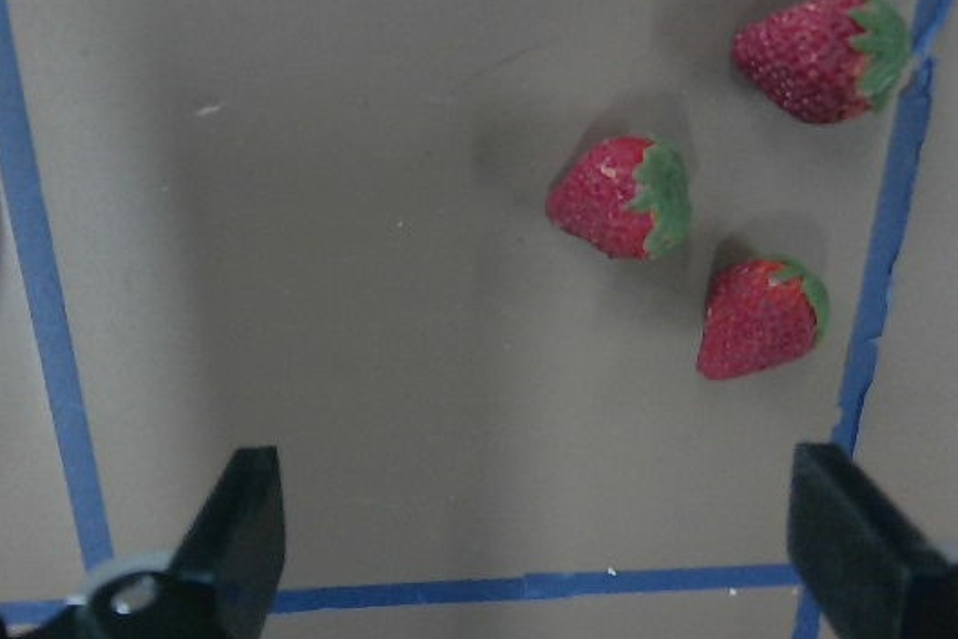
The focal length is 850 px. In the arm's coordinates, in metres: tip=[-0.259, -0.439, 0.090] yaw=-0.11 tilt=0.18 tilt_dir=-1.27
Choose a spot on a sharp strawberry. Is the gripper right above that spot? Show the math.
Sharp strawberry: pixel (766, 319)
Spot straight below the gripper: (496, 288)
Offset right in the image ≈ 0.067 m
Offset up in the image ≈ -0.001 m
Image right, in the arm's axes = (cos(yaw), sin(yaw)) = (cos(-0.11), sin(-0.11)) = (0.994, -0.110)
Image up, in the arm's axes = (-sin(yaw), cos(yaw)) = (0.110, 0.994)
Move = offset right × image right + offset up × image up = 0.067 × (0.994, -0.110) + (-0.001) × (0.110, 0.994) = (0.066, -0.008) m
New position = tip + move = (-0.259, -0.439) + (0.066, -0.008) = (-0.193, -0.447) m
Distance to move = √(0.066² + (-0.008)²) = 0.066 m
Lined up (within 0.02 m)? 0.066 ≥ 0.02, so no
